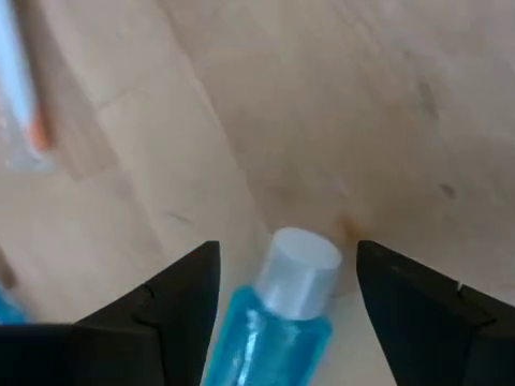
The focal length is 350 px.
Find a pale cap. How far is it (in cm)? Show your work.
Location: (280, 312)
Endpoints: (282, 318), (315, 234)
Apparent size = sqrt((315 - 282)^2 + (318 - 234)^2) = 90 px
True size ≈ 3.0 cm
Distance = focal length * true size / apparent size = 350 * 3.0 / 90 = 11.7 cm
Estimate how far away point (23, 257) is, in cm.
17.6
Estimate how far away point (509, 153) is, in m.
0.093
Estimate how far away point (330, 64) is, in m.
0.102
